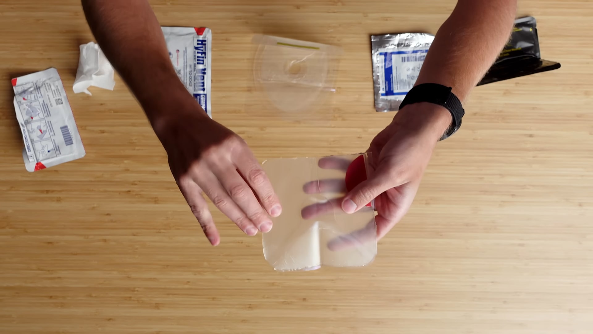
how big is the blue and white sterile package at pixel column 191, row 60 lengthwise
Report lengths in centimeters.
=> 14.8 cm
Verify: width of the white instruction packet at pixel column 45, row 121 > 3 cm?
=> Yes
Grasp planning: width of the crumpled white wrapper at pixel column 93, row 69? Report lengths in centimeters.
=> 5.5 cm
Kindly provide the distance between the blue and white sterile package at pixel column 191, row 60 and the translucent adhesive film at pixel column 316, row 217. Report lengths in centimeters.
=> 34.3 cm
